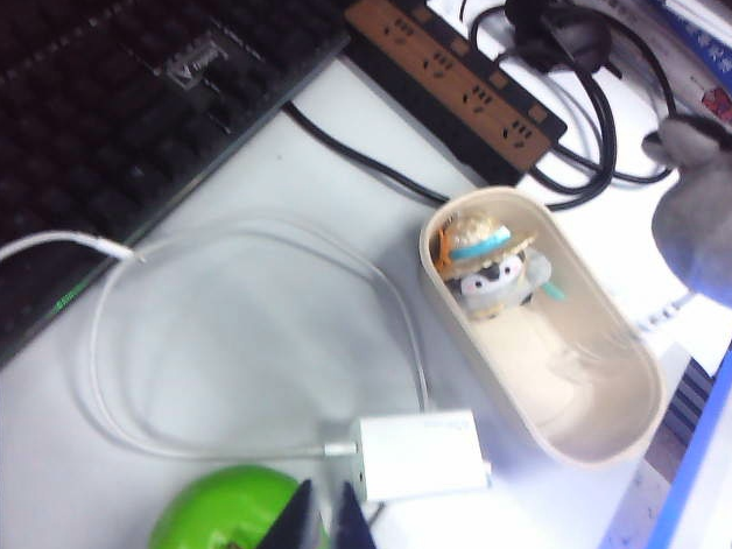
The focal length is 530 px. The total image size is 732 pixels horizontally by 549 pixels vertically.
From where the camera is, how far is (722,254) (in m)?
0.17

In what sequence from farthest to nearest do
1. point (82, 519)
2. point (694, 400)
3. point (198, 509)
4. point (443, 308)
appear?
point (694, 400), point (443, 308), point (82, 519), point (198, 509)

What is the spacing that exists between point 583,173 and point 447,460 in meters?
0.30

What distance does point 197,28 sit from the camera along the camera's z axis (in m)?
0.35

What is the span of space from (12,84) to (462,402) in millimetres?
318

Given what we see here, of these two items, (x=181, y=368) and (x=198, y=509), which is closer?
(x=198, y=509)

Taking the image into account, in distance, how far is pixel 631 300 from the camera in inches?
16.61

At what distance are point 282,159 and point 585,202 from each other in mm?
256

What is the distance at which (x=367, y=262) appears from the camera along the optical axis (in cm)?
36.1

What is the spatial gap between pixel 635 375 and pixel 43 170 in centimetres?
37.3

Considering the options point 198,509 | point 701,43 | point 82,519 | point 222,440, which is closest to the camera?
point 198,509

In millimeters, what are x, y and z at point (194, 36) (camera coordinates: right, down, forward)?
(-112, -156, 352)

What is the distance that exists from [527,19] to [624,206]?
0.20m

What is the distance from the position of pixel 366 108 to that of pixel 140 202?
0.20m

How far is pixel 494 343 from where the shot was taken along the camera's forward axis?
0.37 meters

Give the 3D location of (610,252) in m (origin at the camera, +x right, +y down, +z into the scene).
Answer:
(0.203, -0.018, 0.438)

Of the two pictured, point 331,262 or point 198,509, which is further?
point 331,262

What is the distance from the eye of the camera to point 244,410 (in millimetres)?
300

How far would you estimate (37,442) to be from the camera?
26.5 cm

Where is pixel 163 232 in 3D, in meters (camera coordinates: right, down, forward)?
(-0.125, -0.026, 0.331)

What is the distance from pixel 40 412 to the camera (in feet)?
0.89

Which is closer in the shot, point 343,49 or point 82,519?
point 82,519

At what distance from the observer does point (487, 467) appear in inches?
11.57
